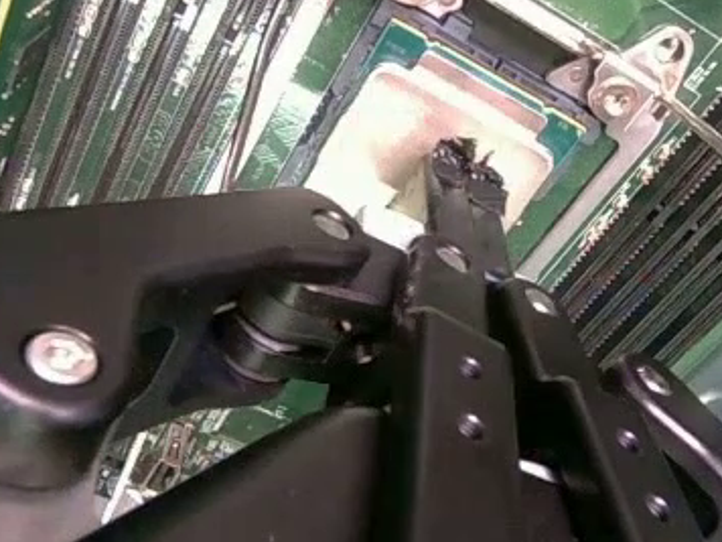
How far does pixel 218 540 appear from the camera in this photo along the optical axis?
0.065 m

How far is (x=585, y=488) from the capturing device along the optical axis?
8.9 cm

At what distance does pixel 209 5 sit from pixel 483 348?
0.090 m

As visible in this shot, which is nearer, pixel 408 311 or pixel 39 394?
pixel 39 394

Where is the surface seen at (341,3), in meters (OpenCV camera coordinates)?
(-0.004, -0.051, 0.150)

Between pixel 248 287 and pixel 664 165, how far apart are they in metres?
0.105

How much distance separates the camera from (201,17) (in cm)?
15.2

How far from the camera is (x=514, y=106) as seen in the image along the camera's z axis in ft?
0.506

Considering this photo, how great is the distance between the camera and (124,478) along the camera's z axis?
0.748ft

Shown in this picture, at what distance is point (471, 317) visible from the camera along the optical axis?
4.36 inches

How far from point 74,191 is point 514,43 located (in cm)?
9.8

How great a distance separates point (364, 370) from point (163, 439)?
0.125 metres

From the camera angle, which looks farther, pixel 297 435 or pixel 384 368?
pixel 384 368

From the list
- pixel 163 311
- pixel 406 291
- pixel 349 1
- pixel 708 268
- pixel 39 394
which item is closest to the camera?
pixel 39 394

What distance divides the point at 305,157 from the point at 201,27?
3.3 cm

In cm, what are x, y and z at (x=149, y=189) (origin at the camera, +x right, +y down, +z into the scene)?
(-4.6, -1.8, 17.5)

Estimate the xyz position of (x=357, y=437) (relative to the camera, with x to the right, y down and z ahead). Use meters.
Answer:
(0.000, 0.017, 0.085)

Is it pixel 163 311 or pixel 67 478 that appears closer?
pixel 67 478

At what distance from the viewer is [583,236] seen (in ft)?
0.587

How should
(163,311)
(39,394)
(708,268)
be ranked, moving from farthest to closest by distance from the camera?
(708,268)
(163,311)
(39,394)

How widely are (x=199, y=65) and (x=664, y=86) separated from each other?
3.62 inches

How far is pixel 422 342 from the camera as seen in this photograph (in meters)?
0.095

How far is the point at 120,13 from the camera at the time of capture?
0.497ft
